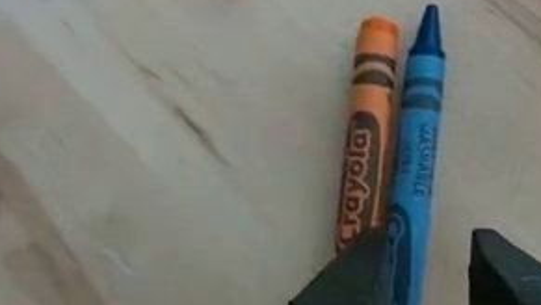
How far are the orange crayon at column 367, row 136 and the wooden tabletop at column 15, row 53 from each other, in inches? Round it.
Approximately 3 in.

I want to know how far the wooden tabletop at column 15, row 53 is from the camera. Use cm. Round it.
It's 15 cm away.

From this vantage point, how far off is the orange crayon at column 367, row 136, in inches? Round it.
The orange crayon at column 367, row 136 sits about 5 in away.

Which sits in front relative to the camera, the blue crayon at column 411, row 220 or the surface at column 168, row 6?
That's the blue crayon at column 411, row 220.

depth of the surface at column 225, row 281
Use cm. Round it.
Depth: 13 cm.

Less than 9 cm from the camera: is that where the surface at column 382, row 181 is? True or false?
false

